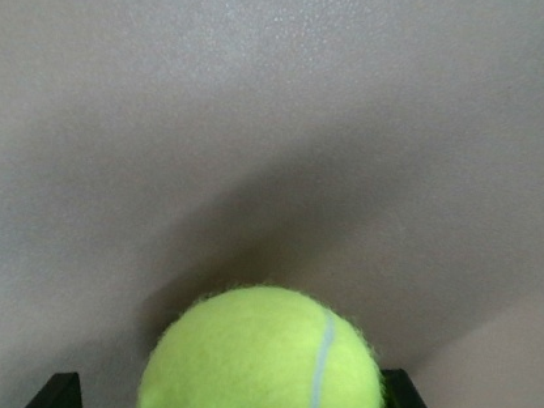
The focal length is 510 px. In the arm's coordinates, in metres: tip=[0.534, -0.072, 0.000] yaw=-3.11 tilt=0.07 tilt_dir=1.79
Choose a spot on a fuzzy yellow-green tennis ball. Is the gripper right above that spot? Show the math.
Fuzzy yellow-green tennis ball: pixel (259, 404)
Where the gripper would land: (231, 382)
Error right in the picture: about 0.009 m
Error up in the picture: about 0.021 m (as if seen from straight overhead; perspective puts the point's pixel below the landing spot)
Picture right, in the arm's axes = (cos(yaw), sin(yaw)) = (cos(-3.11), sin(-3.11)) = (-1.000, -0.032)
Picture up, in the arm's axes = (-sin(yaw), cos(yaw)) = (0.032, -1.000)
Move = error right * picture right + error up * picture up = 0.009 * (-1.000, -0.032) + 0.021 * (0.032, -1.000) = (-0.008, -0.021) m
Goal = tip + move = (0.534, -0.072) + (-0.008, -0.021) = (0.526, -0.093) m
Length of the move = sqrt((-0.008)^2 + (-0.021)^2) = 0.022 m
Lined up (within 0.02 m)? 0.022 >= 0.02, so no
